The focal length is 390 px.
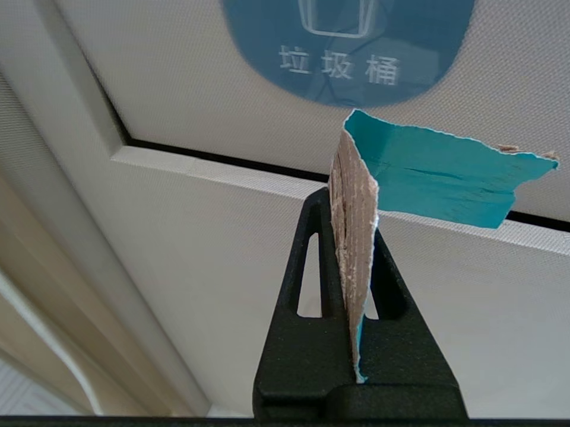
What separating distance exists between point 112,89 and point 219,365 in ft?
1.190

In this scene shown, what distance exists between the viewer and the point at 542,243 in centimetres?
20.0

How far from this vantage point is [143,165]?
24.6 cm

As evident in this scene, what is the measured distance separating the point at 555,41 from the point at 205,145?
173 millimetres

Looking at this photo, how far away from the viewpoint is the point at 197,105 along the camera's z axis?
210 mm

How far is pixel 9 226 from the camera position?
0.284 m

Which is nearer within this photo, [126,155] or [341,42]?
[341,42]

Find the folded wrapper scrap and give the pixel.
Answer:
(430, 180)

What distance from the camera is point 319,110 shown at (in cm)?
19.1

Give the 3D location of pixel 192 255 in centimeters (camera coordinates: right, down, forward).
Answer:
(-7.0, 3.2, 29.8)

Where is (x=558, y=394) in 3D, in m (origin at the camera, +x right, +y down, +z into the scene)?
(0.219, 0.145, 0.305)

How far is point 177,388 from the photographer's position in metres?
0.583

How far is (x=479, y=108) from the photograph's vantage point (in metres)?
0.168

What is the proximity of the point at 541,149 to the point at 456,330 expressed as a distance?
0.492ft

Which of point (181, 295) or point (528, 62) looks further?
point (181, 295)

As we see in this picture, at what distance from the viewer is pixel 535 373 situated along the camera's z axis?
28.9 cm

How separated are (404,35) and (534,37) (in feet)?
0.152

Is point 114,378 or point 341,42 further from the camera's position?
point 114,378
